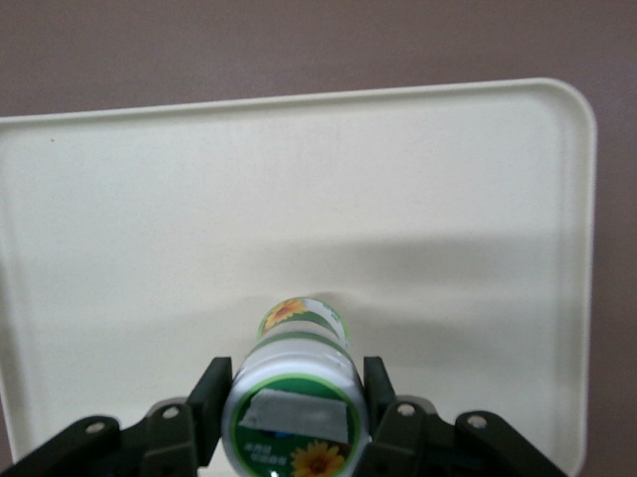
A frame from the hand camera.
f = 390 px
Q: Which is the far one, the green gum @ (296, 397) or the spot at (419, 195)?
A: the spot at (419, 195)
Q: Guess how far the tray @ (447, 199) is from the lens. [mm]
A: 241 mm
Q: Find the distance between the spot at (510, 63) and the camera. [mm]
A: 230 mm
Q: How far does the camera sit from the spot at (96, 38)? [mm]
A: 234 mm
